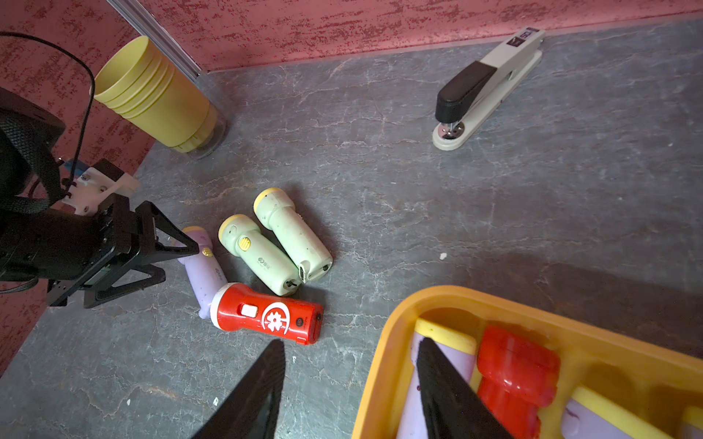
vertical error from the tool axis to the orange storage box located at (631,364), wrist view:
0.052 metres down
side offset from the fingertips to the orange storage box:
0.168 metres to the right
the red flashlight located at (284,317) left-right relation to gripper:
left
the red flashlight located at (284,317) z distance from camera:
0.244 metres
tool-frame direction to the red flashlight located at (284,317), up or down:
down
